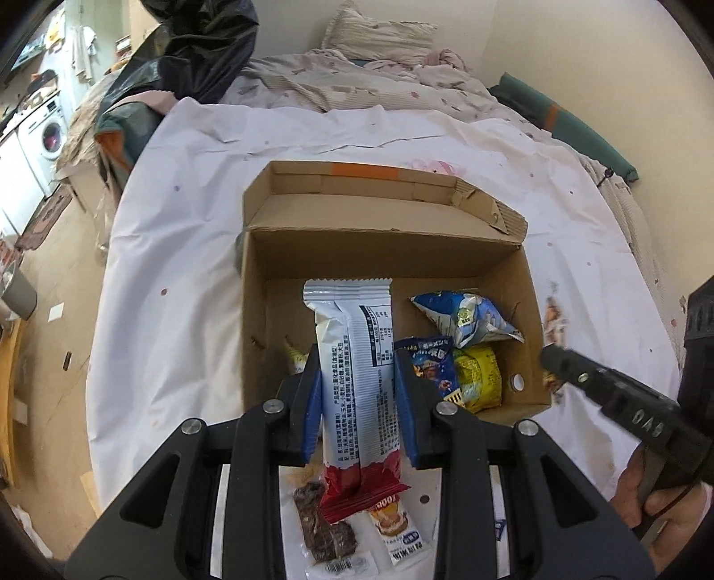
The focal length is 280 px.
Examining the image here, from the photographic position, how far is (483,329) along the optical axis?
0.259 meters

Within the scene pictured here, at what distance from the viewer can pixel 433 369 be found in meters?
0.256

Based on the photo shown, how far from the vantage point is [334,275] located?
0.307 metres

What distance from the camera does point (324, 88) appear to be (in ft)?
2.303

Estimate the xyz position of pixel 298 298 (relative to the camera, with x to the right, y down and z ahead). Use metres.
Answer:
(-0.066, 0.014, 0.298)

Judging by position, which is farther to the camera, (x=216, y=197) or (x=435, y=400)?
(x=216, y=197)

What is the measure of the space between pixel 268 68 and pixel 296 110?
47.7cm

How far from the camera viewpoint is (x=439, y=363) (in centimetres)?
25.8

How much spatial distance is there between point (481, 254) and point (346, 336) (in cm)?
23.2

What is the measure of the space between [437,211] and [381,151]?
30.3cm

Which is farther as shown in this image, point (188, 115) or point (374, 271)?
point (188, 115)

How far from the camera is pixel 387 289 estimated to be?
0.125 m

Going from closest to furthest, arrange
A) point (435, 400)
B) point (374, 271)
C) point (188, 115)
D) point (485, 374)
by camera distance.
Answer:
point (435, 400)
point (485, 374)
point (374, 271)
point (188, 115)

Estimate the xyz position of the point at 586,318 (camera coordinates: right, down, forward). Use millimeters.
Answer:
(379, 54, 338)

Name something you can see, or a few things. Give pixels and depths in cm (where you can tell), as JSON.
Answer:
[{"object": "blue-and-silver bag", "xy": [464, 319], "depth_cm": 25.2}, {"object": "open cardboard box", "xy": [388, 267], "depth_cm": 29.8}, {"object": "white-and-red snack bar", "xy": [352, 379], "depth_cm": 10.0}, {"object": "dark clear-wrapped snack", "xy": [323, 531]}, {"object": "yellow packet", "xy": [477, 374], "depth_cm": 25.5}, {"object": "dark blue packet", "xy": [430, 362], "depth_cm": 25.9}]

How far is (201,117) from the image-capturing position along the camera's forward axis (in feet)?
1.275

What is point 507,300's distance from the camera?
287 mm

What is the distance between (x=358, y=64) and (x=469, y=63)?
2.299 feet
